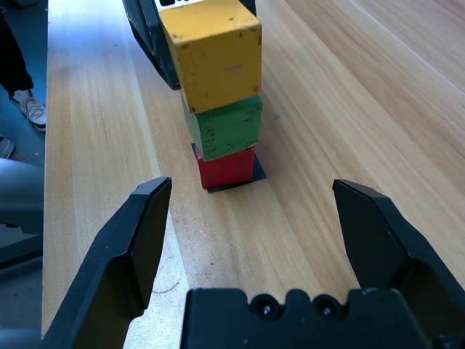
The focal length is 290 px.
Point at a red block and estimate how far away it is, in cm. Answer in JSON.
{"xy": [229, 170], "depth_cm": 21.4}
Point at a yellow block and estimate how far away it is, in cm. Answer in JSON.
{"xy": [213, 35], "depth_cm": 12.3}
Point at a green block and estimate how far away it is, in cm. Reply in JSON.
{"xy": [223, 131], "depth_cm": 17.2}
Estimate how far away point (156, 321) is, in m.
0.175
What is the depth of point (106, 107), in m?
0.285
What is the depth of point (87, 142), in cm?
25.9
